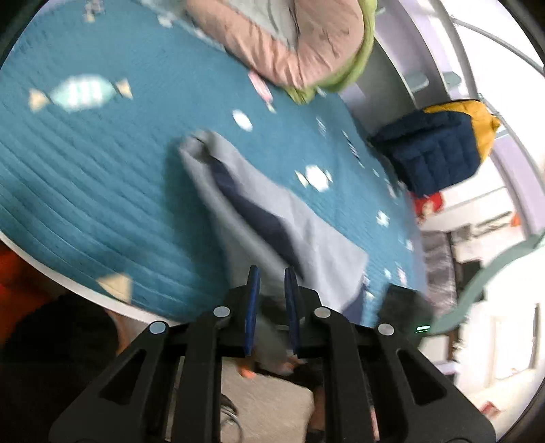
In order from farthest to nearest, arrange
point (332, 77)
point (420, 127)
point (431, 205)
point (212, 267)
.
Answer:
point (431, 205), point (420, 127), point (332, 77), point (212, 267)

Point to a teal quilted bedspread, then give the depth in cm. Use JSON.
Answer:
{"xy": [102, 177], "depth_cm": 17.1}

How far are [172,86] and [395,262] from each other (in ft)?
3.207

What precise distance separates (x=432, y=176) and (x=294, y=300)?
132.7 cm

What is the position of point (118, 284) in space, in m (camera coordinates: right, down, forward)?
(-0.158, 0.065, 0.162)

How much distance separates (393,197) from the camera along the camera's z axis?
3.752 ft

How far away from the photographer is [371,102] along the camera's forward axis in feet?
3.376

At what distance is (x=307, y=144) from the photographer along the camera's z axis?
20.86 inches

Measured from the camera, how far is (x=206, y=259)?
24.2 cm

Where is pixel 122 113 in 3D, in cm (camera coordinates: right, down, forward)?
(-20.4, -14.4, 20.1)

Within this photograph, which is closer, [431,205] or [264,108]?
[264,108]

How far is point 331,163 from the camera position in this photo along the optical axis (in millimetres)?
603

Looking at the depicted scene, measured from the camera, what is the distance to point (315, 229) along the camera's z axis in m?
0.376

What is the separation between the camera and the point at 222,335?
0.215 feet

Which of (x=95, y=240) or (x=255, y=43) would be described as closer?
(x=95, y=240)

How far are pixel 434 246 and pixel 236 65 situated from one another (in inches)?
57.92

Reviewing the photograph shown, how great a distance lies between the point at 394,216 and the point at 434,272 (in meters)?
0.498

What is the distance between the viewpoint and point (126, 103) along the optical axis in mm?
207
